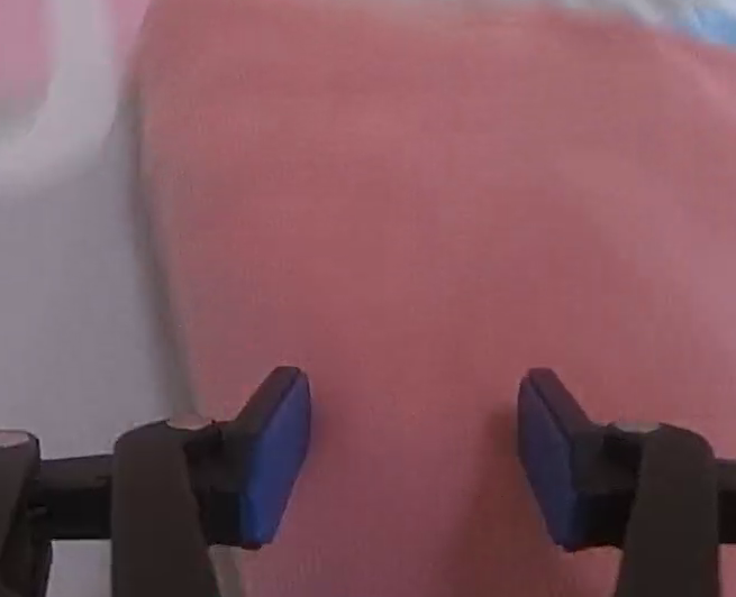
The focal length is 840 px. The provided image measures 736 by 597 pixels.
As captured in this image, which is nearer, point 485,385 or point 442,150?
point 485,385

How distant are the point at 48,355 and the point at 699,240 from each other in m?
0.17

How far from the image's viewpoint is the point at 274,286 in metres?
0.19

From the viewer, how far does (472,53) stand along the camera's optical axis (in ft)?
0.85

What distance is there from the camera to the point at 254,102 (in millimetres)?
233

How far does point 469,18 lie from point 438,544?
189mm

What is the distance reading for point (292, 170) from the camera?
0.21m

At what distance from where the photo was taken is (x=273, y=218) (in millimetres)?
203

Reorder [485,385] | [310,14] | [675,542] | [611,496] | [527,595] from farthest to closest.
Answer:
[310,14] > [485,385] > [527,595] > [611,496] > [675,542]

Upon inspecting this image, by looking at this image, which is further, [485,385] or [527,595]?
[485,385]

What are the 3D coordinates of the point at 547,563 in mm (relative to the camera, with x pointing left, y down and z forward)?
(-33, 51, 151)

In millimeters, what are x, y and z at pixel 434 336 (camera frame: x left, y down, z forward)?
(-15, 8, 186)

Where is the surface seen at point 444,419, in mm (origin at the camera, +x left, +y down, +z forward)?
(-15, 25, 171)

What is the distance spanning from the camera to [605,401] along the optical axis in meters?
0.18

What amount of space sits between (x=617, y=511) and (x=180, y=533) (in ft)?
0.18

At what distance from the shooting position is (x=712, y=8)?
0.34 m

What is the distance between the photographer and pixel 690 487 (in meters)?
0.09

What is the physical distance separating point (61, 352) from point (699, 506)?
153mm

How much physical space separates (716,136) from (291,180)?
138 mm

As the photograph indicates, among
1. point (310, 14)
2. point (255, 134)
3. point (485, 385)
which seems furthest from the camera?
point (310, 14)

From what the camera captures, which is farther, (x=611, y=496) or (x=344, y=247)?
(x=344, y=247)

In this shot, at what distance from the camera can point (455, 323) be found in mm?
188

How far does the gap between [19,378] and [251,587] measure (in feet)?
0.26
